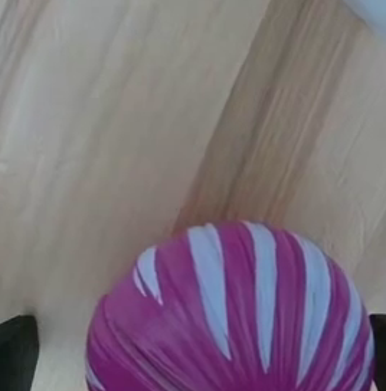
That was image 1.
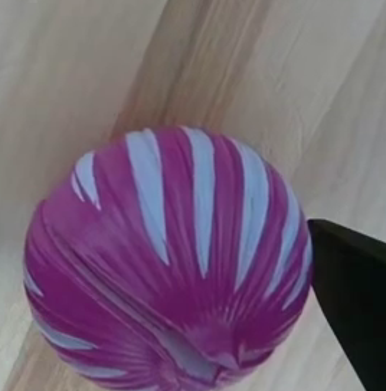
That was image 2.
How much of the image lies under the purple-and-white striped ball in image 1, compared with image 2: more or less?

less

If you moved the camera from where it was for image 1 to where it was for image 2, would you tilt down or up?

down

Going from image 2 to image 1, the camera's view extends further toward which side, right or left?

left

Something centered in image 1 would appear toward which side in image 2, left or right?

left

